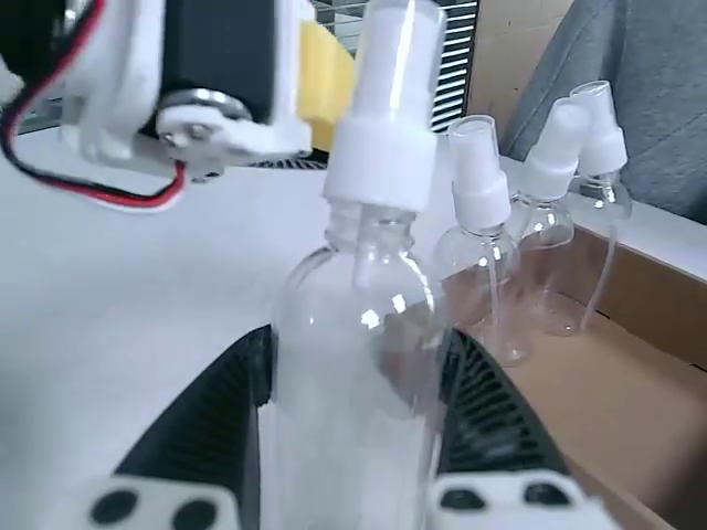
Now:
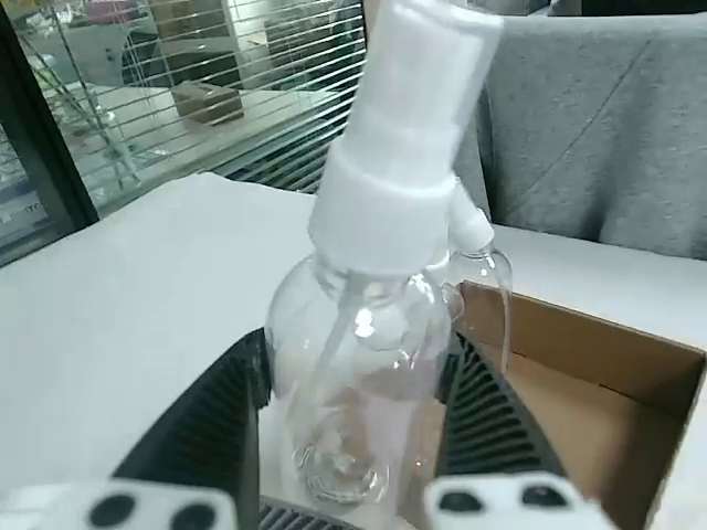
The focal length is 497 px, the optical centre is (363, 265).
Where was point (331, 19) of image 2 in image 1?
out of view
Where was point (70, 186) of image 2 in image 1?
hidden
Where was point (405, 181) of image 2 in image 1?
moved
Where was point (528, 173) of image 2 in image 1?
[647, 134]
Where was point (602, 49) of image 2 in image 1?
out of view
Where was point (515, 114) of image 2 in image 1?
[653, 61]
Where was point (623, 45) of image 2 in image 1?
out of view
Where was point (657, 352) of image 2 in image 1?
out of view
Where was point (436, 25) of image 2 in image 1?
moved
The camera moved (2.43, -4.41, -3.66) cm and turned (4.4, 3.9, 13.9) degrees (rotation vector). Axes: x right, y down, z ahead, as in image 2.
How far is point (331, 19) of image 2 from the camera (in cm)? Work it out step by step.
In image 1: out of view, so can't triangulate
Estimated depth ~ 100.0 cm
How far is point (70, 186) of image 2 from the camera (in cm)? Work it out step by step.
In image 1: hidden, so can't triangulate
Estimated depth ~ 67.4 cm
